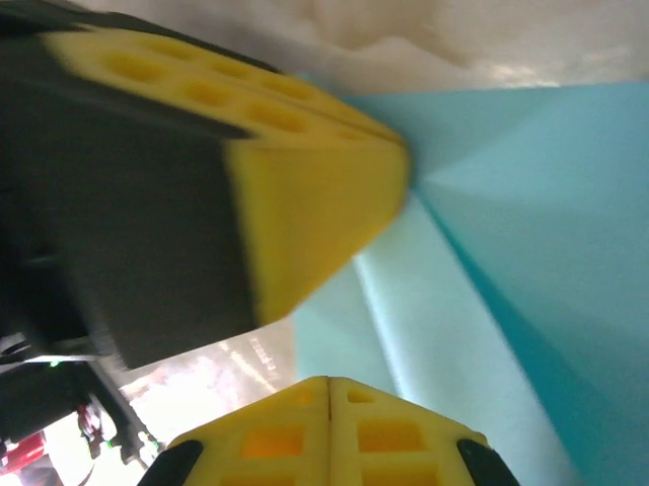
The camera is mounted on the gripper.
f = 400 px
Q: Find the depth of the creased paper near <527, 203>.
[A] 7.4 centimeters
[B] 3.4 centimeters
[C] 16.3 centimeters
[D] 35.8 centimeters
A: [A]
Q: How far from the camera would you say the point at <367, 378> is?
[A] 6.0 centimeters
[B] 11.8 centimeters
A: [B]
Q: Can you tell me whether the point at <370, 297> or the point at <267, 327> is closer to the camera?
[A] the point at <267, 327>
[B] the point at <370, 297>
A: [B]
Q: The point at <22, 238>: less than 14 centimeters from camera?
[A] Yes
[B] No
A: [A]
